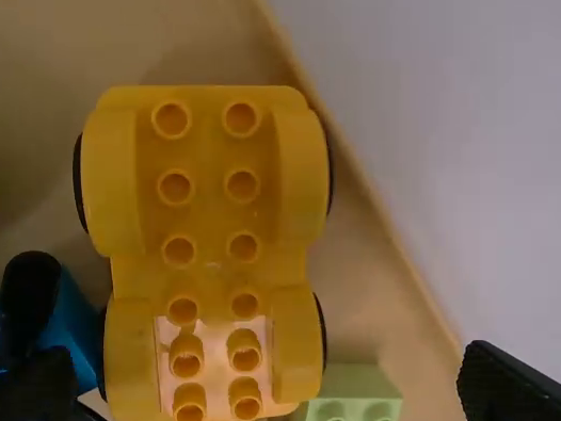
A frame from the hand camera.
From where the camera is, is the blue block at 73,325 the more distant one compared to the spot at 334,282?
no

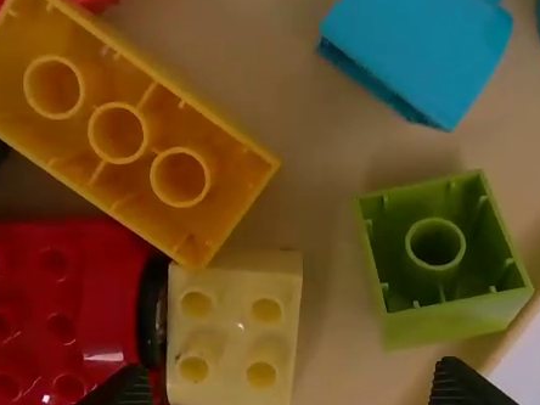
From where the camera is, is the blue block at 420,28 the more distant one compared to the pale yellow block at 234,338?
no

